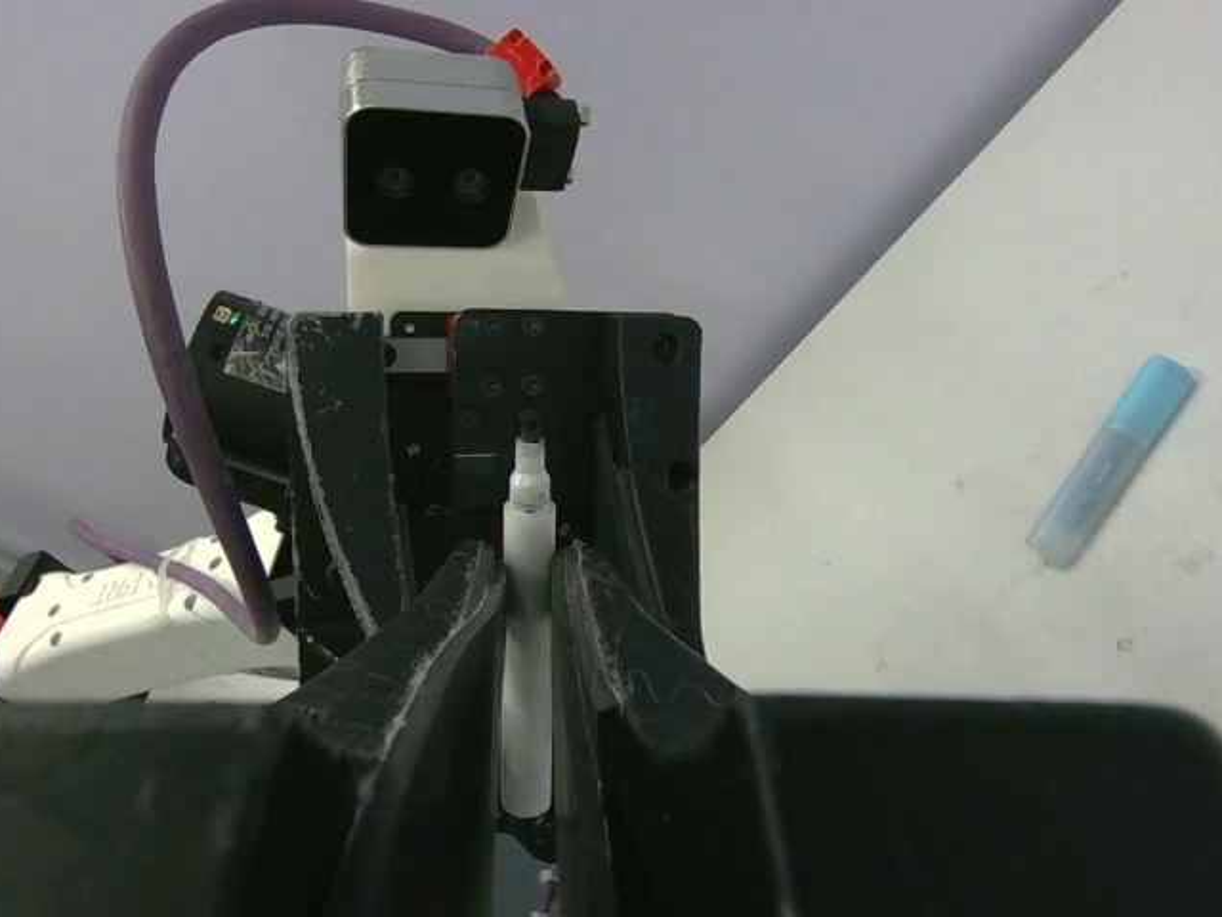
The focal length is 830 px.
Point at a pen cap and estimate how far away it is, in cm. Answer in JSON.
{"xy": [1150, 400], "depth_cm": 41.7}
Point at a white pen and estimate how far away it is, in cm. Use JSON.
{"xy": [524, 507], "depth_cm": 14.4}
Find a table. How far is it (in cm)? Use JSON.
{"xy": [984, 633], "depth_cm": 44.1}
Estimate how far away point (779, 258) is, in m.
0.679
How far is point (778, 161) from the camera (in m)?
0.639
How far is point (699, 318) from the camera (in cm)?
69.3
